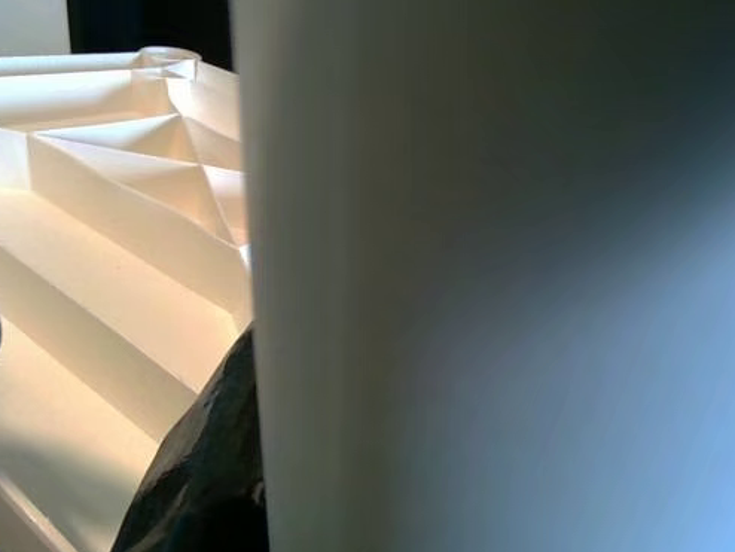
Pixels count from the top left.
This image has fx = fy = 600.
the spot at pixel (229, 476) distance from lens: 0.06 meters
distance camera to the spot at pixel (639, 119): 0.04 meters
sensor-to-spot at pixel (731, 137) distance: 0.04 meters
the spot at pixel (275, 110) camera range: 0.05 meters
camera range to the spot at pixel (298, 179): 0.05 meters
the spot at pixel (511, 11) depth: 0.04 meters
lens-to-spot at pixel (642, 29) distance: 0.04 meters
